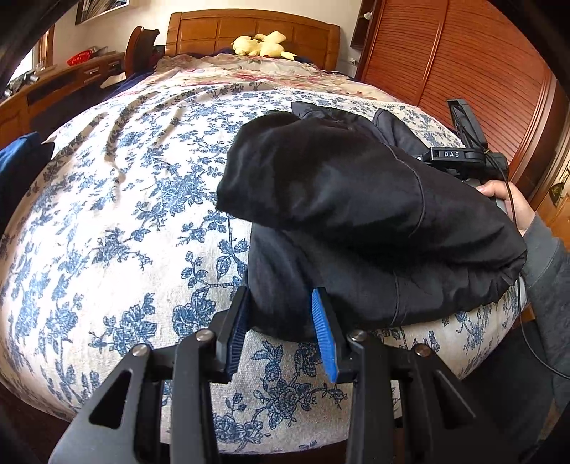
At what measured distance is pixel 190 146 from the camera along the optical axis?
10.57 inches

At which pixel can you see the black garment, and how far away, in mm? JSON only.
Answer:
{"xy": [356, 214], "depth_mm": 101}

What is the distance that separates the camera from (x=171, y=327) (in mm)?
101

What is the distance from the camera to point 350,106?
607 mm

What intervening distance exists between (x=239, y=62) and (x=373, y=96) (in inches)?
35.61

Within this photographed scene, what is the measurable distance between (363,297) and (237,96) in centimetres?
60.0

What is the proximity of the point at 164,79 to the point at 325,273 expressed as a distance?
1119mm

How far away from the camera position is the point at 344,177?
0.101 metres

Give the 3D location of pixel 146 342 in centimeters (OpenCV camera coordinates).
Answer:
(-7.3, 5.6, 9.1)

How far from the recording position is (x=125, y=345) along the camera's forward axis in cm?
8.5

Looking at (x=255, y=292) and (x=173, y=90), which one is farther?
(x=173, y=90)

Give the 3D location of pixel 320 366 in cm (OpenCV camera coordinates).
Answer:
(2.1, 7.2, 10.6)

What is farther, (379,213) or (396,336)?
(396,336)

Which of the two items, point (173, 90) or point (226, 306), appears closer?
point (226, 306)

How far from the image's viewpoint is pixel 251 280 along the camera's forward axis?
12.3cm

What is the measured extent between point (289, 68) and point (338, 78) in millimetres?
339

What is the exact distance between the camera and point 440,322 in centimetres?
13.4

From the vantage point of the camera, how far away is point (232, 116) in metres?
0.377
